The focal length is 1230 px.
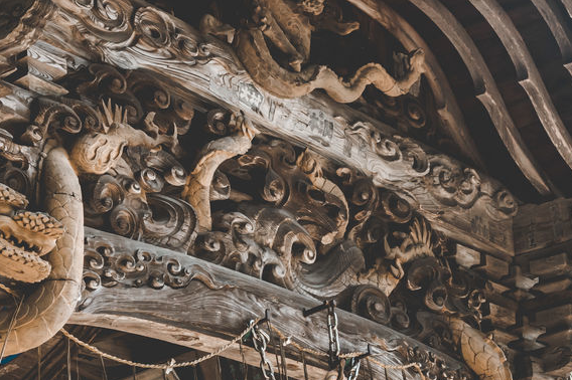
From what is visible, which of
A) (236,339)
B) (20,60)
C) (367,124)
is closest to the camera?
(20,60)

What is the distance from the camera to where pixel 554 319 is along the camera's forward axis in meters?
7.83

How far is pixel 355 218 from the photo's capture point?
662 cm

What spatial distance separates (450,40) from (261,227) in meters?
1.87

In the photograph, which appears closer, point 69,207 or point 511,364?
point 69,207

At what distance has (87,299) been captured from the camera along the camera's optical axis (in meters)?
4.82

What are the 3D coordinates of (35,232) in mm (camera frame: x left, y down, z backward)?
(881, 149, -4345)

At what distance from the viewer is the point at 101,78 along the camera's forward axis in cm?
517

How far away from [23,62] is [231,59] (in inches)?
49.9

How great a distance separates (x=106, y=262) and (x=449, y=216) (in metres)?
2.89

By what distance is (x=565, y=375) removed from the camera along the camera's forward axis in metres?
7.90

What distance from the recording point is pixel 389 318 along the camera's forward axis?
6.70 metres

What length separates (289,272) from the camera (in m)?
6.01

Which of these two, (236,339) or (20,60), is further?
(236,339)

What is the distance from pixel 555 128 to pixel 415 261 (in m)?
1.21

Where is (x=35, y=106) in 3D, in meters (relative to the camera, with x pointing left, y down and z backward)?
(1.00, -0.34, -4.90)

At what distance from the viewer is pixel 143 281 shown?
16.8 feet

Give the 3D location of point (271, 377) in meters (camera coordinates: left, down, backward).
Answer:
(0.07, 0.86, -5.70)

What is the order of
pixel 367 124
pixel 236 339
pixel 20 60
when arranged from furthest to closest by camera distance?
pixel 367 124 > pixel 236 339 > pixel 20 60

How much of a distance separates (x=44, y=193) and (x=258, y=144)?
159 centimetres

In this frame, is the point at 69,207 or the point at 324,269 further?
the point at 324,269

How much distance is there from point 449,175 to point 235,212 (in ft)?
6.18

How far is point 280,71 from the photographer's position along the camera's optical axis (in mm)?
5871
